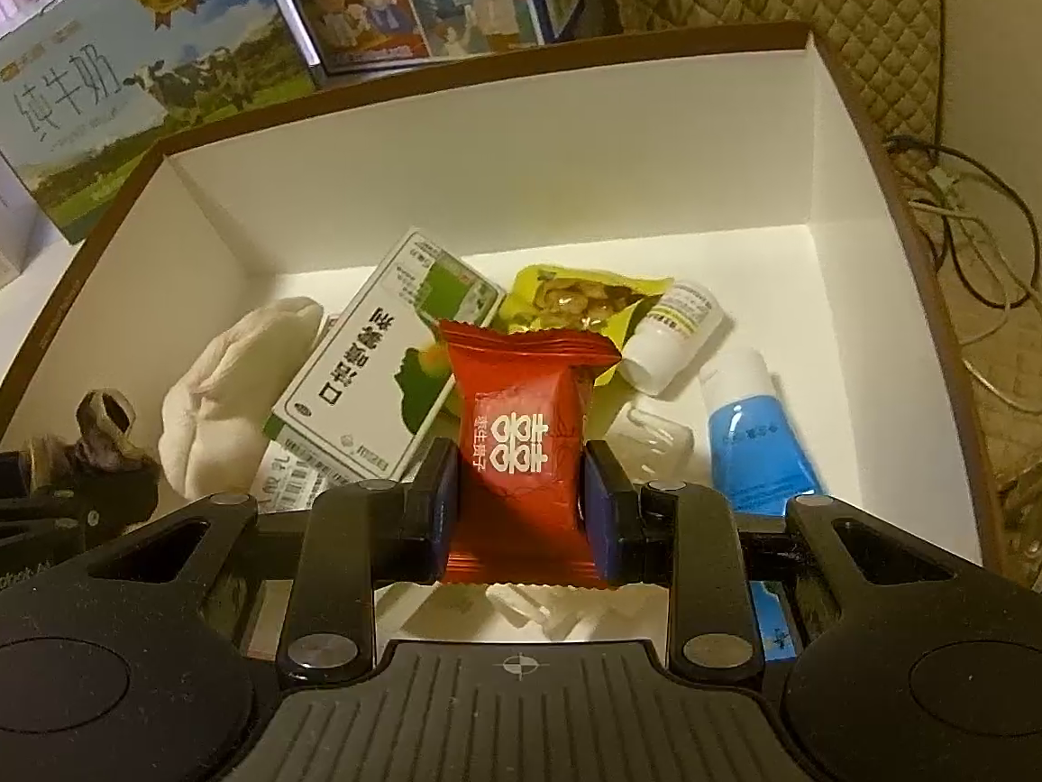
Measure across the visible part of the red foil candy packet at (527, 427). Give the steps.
Real span ≈ 5.3 cm
Edges: (524, 582), (529, 332)
Span in pixels = √((529 − 524)² + (582 − 332)²) = 250 px
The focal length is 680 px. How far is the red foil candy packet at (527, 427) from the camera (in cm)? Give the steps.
Depth = focal length × real span / span in pixels = 680 × 5.3 / 250 = 14.4 cm
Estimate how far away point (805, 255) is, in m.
0.316
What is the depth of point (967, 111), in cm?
66.3
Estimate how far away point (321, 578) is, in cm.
7.0
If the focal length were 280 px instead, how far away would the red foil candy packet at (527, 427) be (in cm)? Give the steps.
Depth = focal length × real span / span in pixels = 280 × 5.3 / 250 = 5.9 cm
